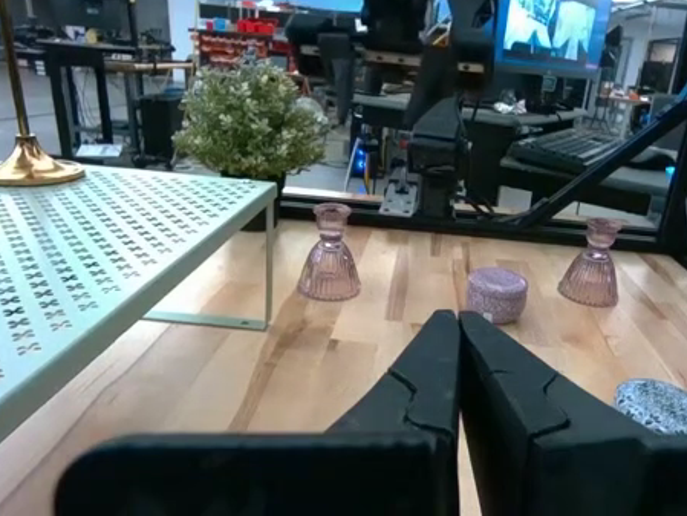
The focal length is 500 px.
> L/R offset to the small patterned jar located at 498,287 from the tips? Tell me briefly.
Approximately 7.0 centimetres to the right.
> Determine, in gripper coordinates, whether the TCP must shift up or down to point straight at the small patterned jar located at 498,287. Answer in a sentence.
Move the gripper down.
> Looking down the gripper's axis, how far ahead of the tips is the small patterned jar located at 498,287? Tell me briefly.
Still 33.6 centimetres.
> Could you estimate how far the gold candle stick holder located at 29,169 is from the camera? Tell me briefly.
Maybe 35.3 centimetres.
